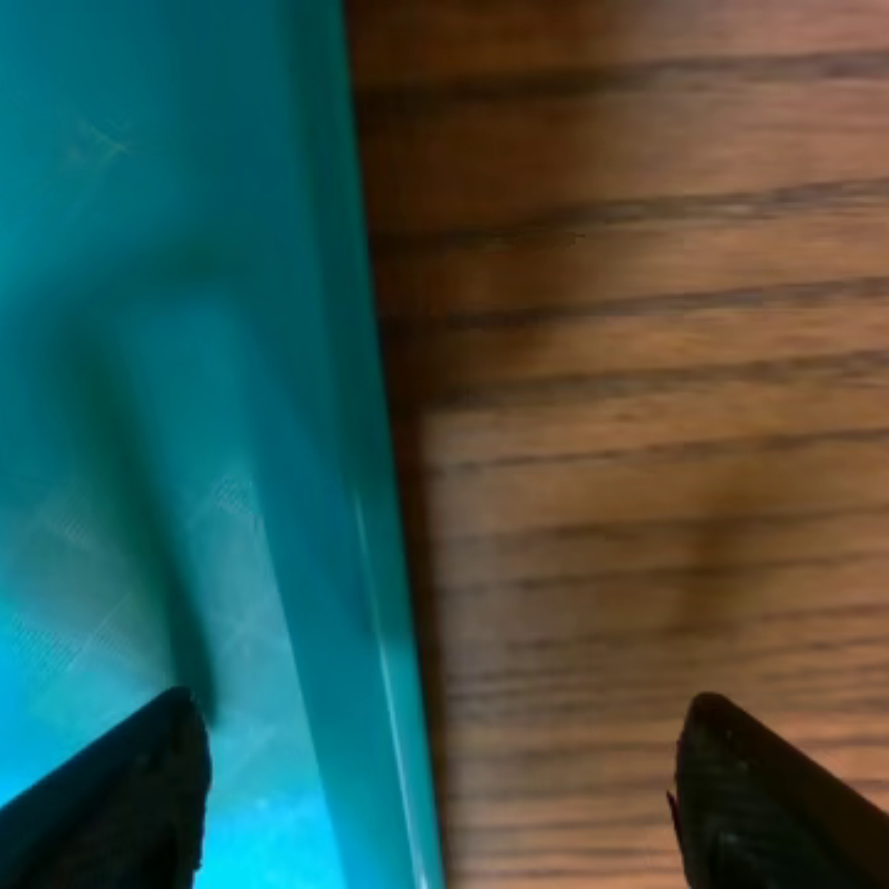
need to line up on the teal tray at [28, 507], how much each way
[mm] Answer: 43 mm left; 30 mm up.
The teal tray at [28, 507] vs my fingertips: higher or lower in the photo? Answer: Higher.
